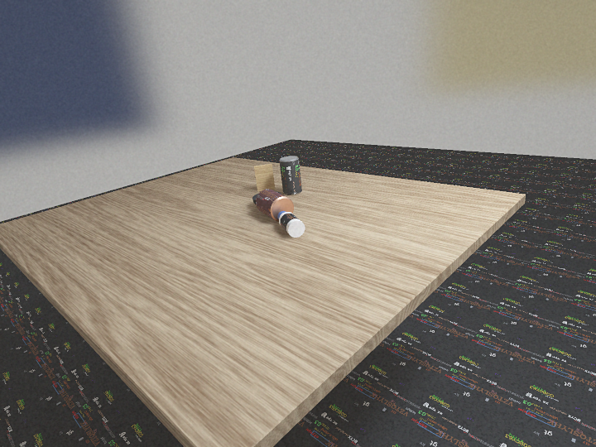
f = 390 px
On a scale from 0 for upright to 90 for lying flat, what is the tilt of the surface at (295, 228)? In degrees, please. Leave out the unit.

1

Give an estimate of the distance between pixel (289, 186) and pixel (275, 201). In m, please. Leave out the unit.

0.25

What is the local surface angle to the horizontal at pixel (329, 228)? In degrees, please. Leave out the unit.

0

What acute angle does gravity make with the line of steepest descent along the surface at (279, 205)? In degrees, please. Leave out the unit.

1

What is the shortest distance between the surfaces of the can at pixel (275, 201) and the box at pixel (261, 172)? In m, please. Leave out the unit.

0.22

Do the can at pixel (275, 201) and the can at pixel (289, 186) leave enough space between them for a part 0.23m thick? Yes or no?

No.

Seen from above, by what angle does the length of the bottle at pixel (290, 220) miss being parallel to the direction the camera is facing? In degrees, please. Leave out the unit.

18

